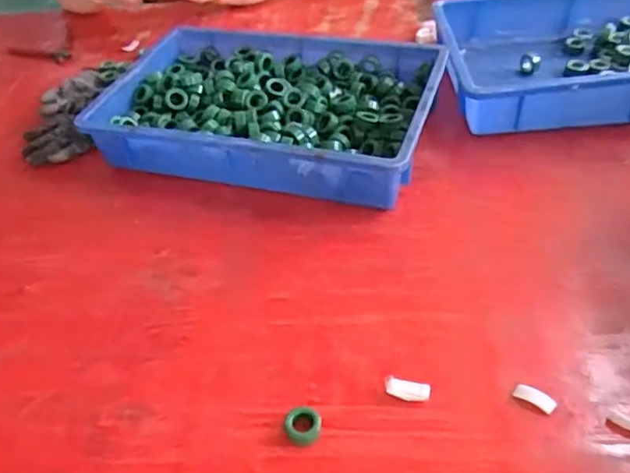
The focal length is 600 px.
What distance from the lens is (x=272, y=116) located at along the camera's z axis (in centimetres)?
79.2

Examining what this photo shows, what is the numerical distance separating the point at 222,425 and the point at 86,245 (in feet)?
1.068

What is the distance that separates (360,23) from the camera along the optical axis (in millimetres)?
1117

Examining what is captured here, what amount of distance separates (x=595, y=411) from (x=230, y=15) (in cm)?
96.0

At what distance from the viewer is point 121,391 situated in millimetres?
557

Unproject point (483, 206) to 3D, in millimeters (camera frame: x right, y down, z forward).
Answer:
(204, -36, 736)

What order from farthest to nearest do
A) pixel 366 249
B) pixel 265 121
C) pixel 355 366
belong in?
pixel 265 121 → pixel 366 249 → pixel 355 366

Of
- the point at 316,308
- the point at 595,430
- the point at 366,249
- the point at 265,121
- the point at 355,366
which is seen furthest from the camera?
the point at 265,121

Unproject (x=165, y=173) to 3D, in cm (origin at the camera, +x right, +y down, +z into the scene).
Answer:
(-19.7, -8.3, 79.6)

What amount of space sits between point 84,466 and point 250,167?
38.2 centimetres

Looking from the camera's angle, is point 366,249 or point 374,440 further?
point 366,249

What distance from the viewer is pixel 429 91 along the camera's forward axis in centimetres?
75.8

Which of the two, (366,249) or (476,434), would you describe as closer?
(476,434)

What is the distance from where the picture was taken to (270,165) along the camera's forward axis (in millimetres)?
727

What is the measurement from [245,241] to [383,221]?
0.167 meters

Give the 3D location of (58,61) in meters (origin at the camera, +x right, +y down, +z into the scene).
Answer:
(-0.474, -0.322, 1.112)

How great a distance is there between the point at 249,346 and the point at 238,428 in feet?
0.313

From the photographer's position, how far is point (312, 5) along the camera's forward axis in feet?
3.879

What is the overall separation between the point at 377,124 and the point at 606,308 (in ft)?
1.125

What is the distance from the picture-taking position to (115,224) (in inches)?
29.76

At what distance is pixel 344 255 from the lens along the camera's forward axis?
2.271 ft

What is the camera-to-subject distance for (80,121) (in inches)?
30.18

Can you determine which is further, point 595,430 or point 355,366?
point 355,366
